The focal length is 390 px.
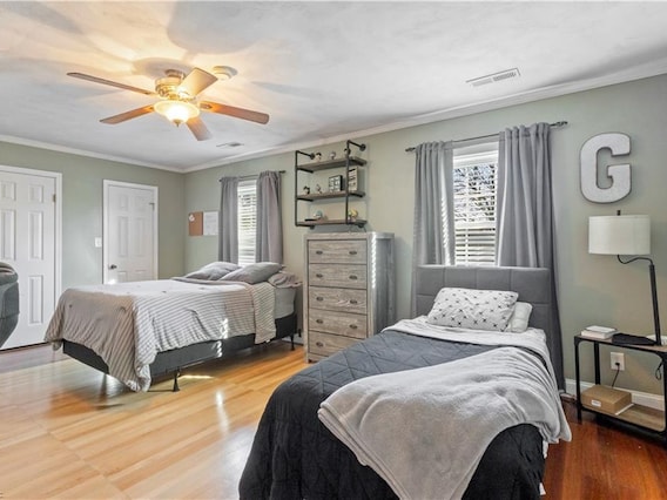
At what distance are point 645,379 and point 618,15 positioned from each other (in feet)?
7.85

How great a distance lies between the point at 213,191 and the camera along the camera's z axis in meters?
5.85

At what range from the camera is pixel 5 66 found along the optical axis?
270 cm

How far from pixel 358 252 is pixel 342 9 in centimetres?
208

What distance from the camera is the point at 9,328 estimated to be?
2.99ft

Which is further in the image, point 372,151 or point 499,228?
point 372,151

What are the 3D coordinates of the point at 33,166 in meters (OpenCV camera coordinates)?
(-3.56, -1.00, 4.69)

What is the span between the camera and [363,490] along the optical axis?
146cm

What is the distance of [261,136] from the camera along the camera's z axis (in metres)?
4.48

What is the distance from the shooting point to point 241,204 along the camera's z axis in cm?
548

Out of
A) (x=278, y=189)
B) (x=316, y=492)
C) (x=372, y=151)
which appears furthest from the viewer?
(x=278, y=189)

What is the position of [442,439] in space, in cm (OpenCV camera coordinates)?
(37, 65, 134)

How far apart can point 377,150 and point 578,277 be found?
87.6 inches

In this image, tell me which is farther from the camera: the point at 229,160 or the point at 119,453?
the point at 229,160

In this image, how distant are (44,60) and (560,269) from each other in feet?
13.1

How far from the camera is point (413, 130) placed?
3.89m

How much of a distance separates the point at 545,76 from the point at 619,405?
235 cm

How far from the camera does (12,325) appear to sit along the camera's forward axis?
91 centimetres

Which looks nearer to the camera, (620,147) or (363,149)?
(620,147)

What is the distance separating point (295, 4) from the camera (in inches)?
79.4

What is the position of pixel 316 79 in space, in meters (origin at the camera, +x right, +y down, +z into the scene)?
(-0.13, -1.28, 2.94)

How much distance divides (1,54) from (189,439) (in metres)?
2.72

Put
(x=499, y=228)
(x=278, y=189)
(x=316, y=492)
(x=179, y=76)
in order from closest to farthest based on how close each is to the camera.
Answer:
(x=316, y=492) → (x=179, y=76) → (x=499, y=228) → (x=278, y=189)
